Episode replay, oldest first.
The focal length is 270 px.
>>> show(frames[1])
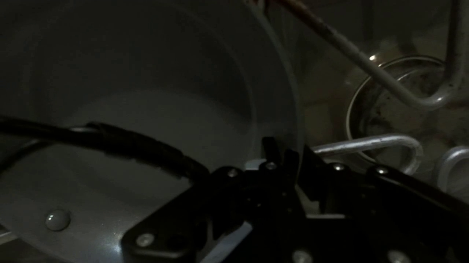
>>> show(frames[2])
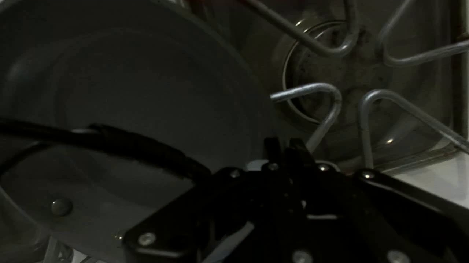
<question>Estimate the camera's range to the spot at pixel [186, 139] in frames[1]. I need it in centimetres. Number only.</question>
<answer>19</answer>
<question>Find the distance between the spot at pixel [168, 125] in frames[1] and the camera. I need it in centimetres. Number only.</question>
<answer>19</answer>
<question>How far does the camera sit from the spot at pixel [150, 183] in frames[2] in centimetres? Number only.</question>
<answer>21</answer>
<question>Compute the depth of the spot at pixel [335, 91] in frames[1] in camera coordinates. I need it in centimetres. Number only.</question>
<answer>21</answer>
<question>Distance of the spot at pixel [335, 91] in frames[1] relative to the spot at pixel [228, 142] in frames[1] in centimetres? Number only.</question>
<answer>9</answer>
